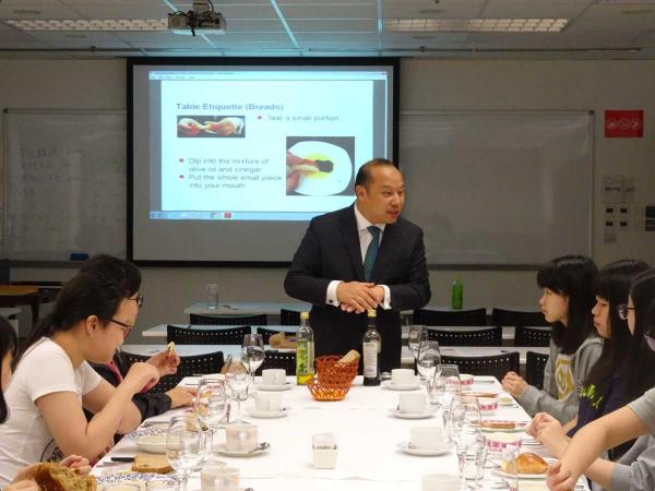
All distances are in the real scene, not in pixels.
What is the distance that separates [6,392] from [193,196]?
20.4 feet

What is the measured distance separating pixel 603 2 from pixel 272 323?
3.71m

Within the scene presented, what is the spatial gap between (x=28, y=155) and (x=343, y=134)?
10.0ft

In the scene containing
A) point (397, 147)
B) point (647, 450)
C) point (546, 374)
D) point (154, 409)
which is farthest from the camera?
point (397, 147)

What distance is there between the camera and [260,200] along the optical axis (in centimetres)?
889

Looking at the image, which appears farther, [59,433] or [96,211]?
[96,211]

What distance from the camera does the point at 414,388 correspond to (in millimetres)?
3895

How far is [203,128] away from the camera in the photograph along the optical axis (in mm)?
8828

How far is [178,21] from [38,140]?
10.2 feet

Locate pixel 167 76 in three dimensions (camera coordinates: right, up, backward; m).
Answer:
(-1.48, 1.56, -8.86)

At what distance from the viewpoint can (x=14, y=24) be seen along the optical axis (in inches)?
319

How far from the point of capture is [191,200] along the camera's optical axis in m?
8.92

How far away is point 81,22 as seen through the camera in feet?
26.5

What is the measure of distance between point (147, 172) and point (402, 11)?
2.89 meters

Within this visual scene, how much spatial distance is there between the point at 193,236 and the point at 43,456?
248 inches

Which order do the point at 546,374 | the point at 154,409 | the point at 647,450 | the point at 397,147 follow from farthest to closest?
the point at 397,147 → the point at 546,374 → the point at 154,409 → the point at 647,450

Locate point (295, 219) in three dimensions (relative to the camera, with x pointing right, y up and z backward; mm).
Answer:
(-299, 238, -8898)

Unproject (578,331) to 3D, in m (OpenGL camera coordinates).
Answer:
(1.00, -0.34, -3.83)

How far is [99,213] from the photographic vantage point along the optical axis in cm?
923

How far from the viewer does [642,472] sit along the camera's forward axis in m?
2.49

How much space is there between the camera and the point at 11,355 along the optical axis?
2346mm

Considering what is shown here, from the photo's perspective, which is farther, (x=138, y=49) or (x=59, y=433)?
(x=138, y=49)

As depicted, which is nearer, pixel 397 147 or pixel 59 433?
pixel 59 433
